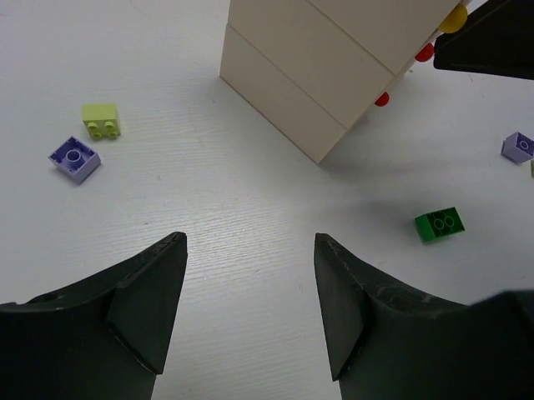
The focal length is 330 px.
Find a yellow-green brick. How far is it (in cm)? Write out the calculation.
Position in the image: (101, 117)
Edge pixels: (84, 122), (119, 120)
Size in pixels = sqrt((119 - 84)^2 + (122 - 120)^2) = 35 px
Actual size ≈ 3.3 cm
Depth = focal length * actual size / size in pixels = 330 * 3.3 / 35 = 31.1 cm
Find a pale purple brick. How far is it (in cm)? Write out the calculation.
Position in the image: (518, 147)
Edge pixels: (512, 160), (526, 137)
Size in pixels = sqrt((526 - 512)^2 + (160 - 137)^2) = 27 px
Actual size ≈ 3.8 cm
Depth = focal length * actual size / size in pixels = 330 * 3.8 / 27 = 46.4 cm
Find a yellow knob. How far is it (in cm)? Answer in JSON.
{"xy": [456, 18], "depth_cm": 20.1}
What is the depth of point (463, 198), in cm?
43.7
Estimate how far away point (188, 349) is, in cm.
30.5
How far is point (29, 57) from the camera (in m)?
0.367
